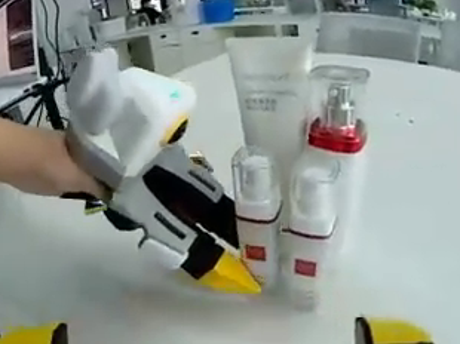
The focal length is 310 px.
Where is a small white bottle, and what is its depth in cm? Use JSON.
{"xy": [258, 200], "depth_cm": 19.4}
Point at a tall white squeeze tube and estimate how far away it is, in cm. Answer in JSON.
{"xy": [270, 67], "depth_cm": 19.5}
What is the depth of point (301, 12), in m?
3.023
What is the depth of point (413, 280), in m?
0.220
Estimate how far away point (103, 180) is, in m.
0.196
